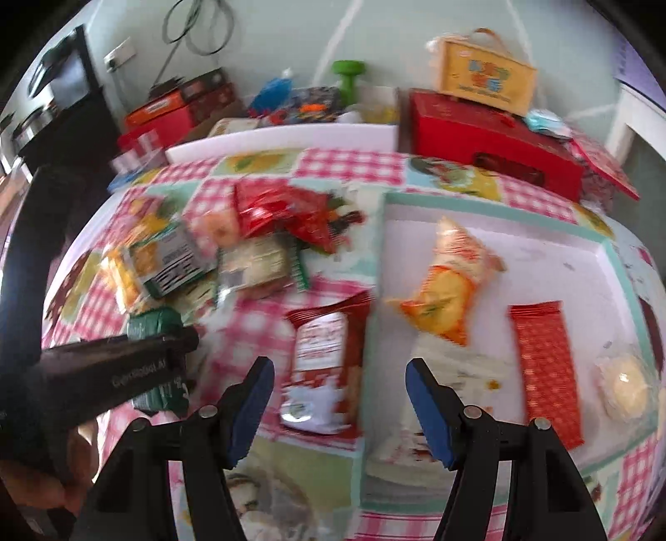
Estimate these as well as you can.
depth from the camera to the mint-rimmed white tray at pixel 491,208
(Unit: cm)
20.0cm
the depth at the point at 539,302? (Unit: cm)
17.0cm
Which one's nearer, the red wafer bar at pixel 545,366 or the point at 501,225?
the red wafer bar at pixel 545,366
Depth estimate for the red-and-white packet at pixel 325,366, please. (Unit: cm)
12.9cm
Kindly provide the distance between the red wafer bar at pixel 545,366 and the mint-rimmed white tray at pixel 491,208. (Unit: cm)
14.9cm
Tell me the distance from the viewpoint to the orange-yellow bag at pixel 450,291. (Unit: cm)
14.0cm
